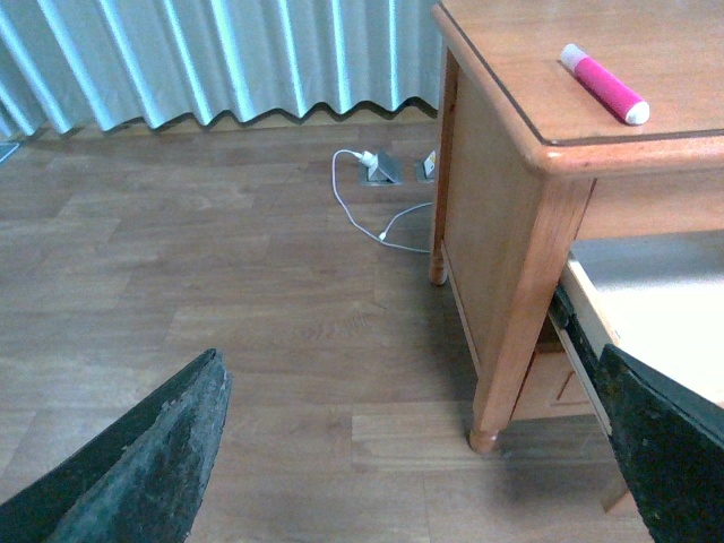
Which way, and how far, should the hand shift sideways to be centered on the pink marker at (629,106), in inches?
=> Roughly 6.8 inches right.
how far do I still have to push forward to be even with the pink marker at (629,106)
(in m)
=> Approx. 0.245 meters.
